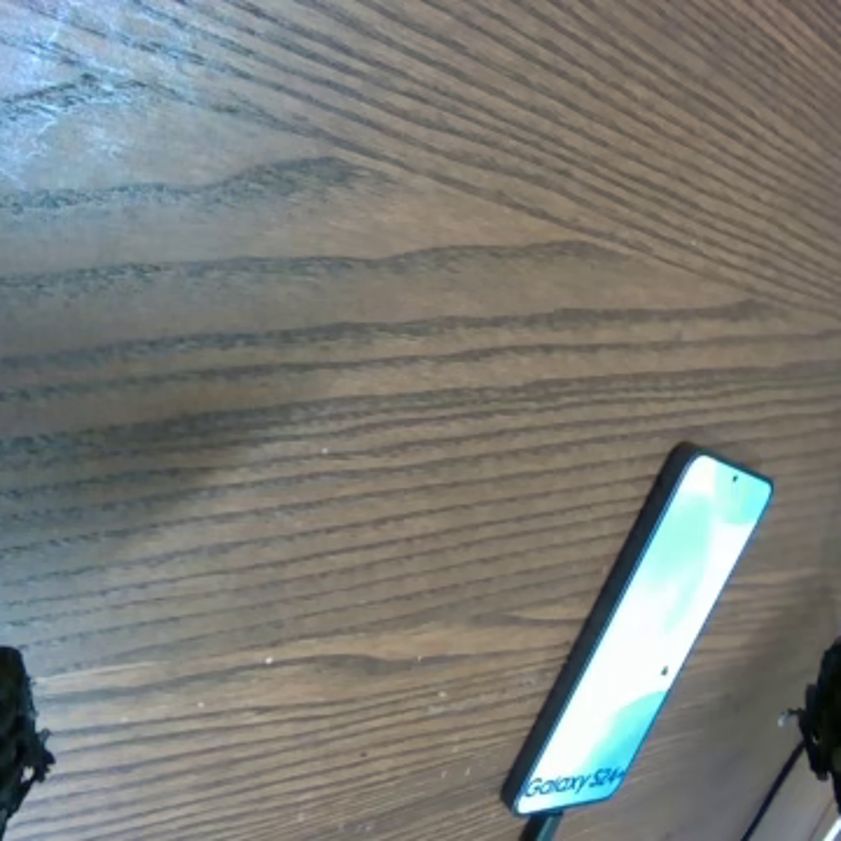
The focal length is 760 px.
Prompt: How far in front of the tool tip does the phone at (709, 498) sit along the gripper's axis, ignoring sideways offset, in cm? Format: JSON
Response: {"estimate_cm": 17.1}

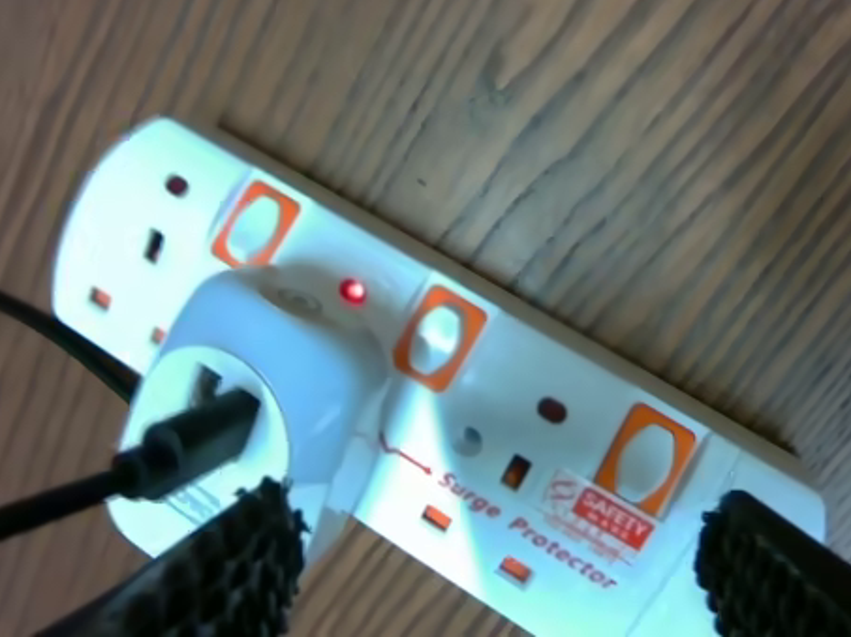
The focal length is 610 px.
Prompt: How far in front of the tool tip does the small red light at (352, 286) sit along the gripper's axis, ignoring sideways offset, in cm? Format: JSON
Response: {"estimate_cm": 6.1}

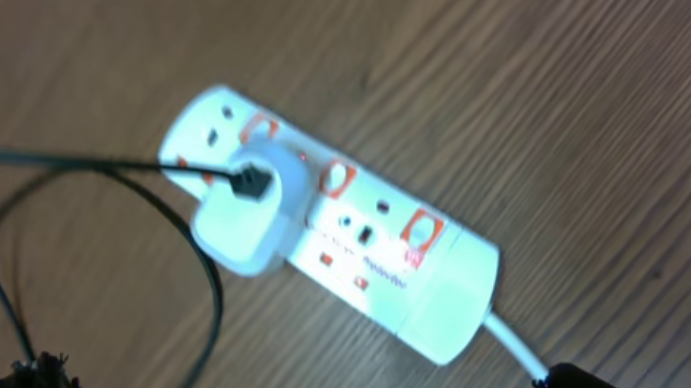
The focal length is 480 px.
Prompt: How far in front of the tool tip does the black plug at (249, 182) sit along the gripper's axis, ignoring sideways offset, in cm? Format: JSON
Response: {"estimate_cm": 13.8}

